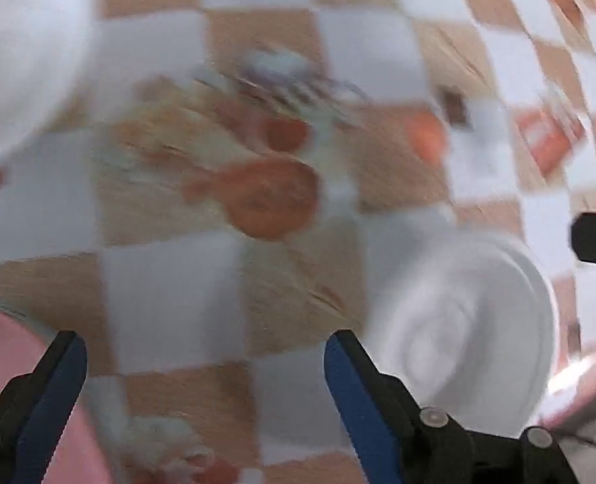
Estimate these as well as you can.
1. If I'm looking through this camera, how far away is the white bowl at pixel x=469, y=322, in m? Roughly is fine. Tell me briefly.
About 0.23 m.
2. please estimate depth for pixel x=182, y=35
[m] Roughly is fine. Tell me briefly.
Its depth is about 0.19 m.
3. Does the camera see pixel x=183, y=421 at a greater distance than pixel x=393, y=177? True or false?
false
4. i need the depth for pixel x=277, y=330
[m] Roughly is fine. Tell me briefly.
Estimated at 0.20 m.
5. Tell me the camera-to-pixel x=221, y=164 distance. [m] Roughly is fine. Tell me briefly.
Roughly 0.20 m from the viewpoint.
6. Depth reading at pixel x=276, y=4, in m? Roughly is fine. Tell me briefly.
That's 0.21 m.
